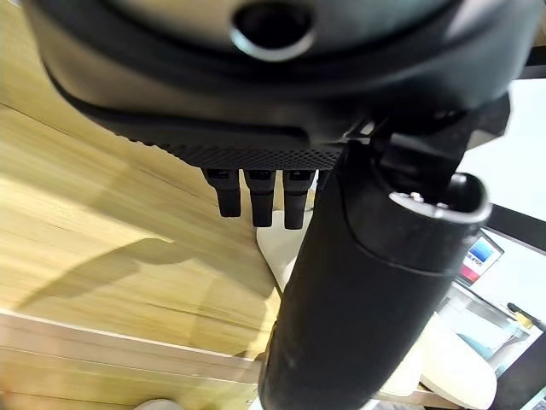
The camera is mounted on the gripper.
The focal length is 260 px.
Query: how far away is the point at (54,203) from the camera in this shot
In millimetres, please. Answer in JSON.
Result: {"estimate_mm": 132}
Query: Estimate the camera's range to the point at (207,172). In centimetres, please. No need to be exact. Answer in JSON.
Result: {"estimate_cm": 12}
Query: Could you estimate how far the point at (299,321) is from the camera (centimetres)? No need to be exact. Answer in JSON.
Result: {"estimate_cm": 7}
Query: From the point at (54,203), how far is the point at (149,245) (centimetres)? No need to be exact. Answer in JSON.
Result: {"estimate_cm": 5}
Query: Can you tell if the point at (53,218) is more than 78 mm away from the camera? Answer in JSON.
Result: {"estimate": true}
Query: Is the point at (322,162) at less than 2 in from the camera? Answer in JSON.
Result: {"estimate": false}
